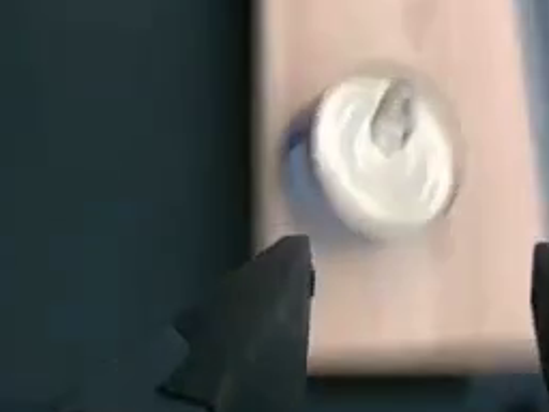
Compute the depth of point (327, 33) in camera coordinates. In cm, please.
37.6 centimetres
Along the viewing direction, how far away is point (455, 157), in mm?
362 millimetres
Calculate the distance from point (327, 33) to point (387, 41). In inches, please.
1.6 inches
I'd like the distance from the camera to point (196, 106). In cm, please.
38.3 centimetres
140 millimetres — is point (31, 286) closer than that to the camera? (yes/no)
No
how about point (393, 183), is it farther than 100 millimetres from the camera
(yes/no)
Yes
